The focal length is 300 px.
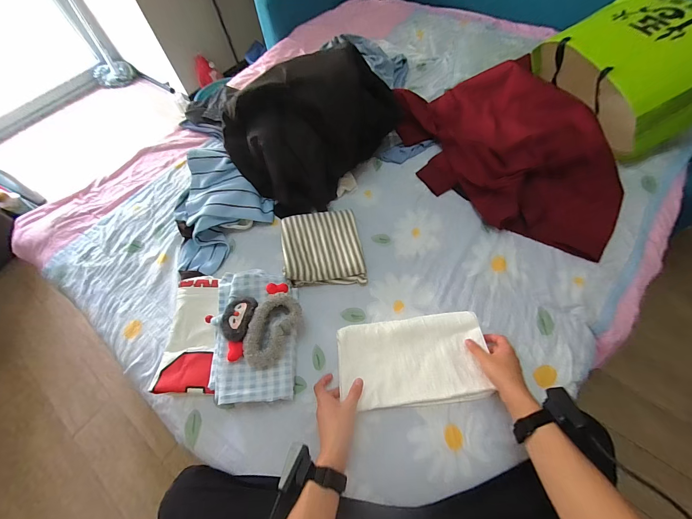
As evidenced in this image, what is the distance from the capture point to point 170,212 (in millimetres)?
907

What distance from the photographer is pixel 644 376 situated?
3.108 ft

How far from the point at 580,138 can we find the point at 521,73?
0.29 metres

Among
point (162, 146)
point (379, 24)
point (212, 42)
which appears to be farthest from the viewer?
point (212, 42)

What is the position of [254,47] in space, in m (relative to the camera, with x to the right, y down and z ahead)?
(-0.473, -1.101, 1.580)

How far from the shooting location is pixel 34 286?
1285 mm

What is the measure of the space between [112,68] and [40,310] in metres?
1.62

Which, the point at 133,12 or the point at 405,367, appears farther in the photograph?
the point at 133,12

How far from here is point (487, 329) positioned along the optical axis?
678mm

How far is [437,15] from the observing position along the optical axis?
137.7 cm

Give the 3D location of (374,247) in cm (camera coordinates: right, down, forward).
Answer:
(7.5, -3.3, 80.3)

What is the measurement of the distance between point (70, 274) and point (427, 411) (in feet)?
3.13

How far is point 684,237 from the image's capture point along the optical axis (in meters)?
1.15

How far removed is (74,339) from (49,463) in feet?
1.31

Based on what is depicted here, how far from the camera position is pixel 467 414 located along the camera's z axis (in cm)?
59.3

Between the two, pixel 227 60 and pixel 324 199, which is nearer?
pixel 324 199

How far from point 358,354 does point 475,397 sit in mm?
241

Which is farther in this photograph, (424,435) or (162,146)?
(162,146)

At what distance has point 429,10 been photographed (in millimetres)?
1394

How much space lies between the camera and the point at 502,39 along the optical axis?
1.15 meters

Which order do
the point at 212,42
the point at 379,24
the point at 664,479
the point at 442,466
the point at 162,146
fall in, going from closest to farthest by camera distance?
the point at 442,466, the point at 664,479, the point at 162,146, the point at 379,24, the point at 212,42

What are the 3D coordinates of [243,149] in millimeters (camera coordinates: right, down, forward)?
(-276, -297, 821)

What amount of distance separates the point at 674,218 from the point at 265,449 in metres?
1.14
